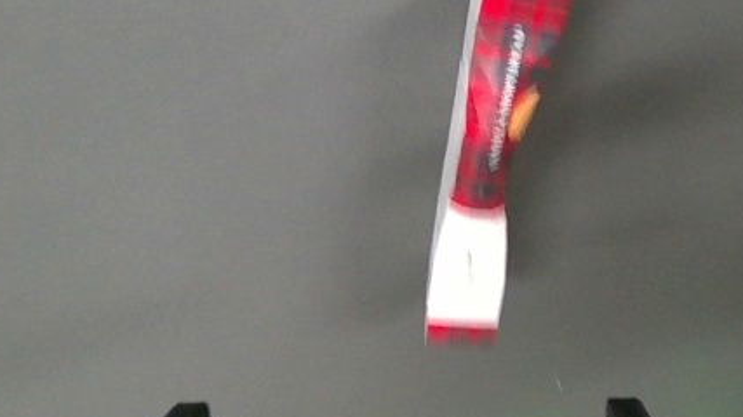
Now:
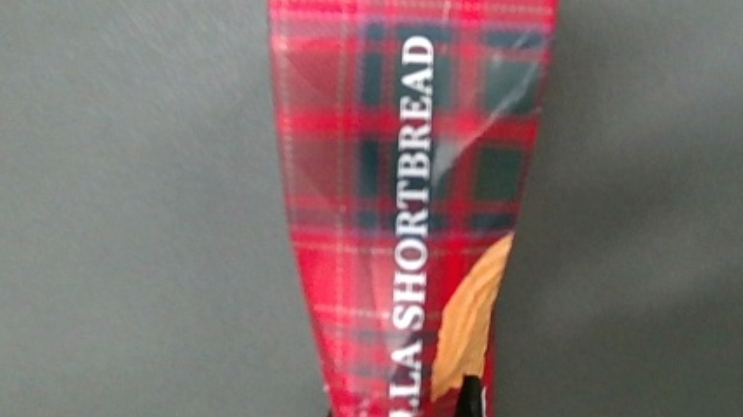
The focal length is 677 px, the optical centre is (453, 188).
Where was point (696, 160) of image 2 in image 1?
[608, 34]
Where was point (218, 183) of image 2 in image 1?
[375, 40]
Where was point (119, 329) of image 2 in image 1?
[322, 111]
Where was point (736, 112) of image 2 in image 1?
[629, 11]
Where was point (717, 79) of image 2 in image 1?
out of view
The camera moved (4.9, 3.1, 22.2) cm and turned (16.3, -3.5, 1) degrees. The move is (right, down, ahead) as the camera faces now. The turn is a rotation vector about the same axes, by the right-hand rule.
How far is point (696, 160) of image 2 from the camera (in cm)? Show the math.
In image 1: (608, 34)
Lens distortion: small
Corrected for the turn = (608, 34) rotated by (-16.3, 3.5, -1) degrees = (647, 225)
Shift in y = 225 − 160 = 65 px
Pixels from centre = 225 − 188 = 37 px
Depth = (focal length × move down − pixels from centre × move ahead) / shift = (677 × 3.1 − 37 × 22.2) / 65 = (2098.7 − 821.4) / 65 = 1277.3 / 65 = 19.7 cm
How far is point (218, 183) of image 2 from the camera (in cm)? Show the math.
In image 1: (375, 40)
Lens distortion: small
Corrected for the turn = (375, 40) rotated by (-16.3, 3.5, -1) degrees = (417, 236)
Shift in x = 417 − 218 = 199 px
Pixels from centre = 417 − 453 = -36 px
Depth = (focal length × move right − pixels from centre × move ahead) / shift = (677 × 4.9 − (-36) × 22.2) / 199 = (3317.3 − (-799.2)) / 199 = 4116.5 / 199 = 20.7 cm
